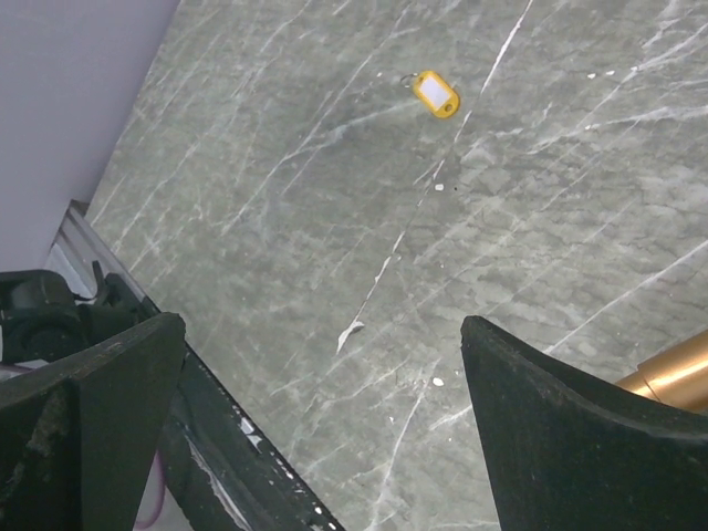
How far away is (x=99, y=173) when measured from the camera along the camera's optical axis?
28.51 inches

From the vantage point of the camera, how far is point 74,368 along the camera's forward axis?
0.094 metres

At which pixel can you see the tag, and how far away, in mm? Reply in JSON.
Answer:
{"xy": [437, 95], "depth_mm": 377}

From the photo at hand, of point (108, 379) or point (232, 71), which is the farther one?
point (232, 71)

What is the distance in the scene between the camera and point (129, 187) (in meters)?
0.634

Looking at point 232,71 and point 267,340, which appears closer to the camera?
point 267,340

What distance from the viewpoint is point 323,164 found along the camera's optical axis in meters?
0.437

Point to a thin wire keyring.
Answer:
(407, 77)

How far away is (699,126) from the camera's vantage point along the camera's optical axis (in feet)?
0.904

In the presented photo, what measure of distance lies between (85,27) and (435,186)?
0.559 metres

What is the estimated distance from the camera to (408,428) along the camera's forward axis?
0.342 m

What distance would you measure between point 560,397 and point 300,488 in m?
0.348

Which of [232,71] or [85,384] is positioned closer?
[85,384]

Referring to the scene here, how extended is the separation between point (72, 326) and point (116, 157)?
0.312 meters

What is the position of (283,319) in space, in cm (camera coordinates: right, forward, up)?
(-6.3, 42.9, -4.8)

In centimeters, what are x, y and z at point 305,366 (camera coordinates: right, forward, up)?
(-4.1, 40.5, -8.5)

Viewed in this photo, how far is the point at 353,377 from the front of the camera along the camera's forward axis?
1.234ft

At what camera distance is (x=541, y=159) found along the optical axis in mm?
324

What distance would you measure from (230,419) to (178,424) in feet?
0.242
